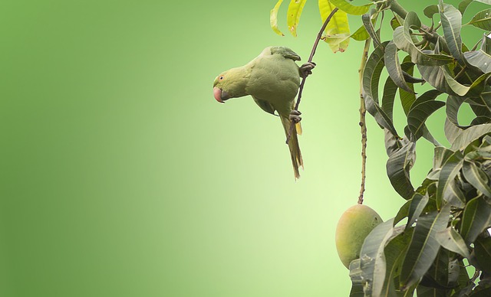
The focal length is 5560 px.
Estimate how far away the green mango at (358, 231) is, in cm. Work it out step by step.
Edges: (374, 209), (340, 260)
Physical size ~ 9.5 cm
Size in pixels = sqrt((374 - 340)**2 + (260 - 209)**2) = 61 px
Distance = focal length * physical size / size in pixels = 5560 * 9.5 / 61 = 865.9 cm
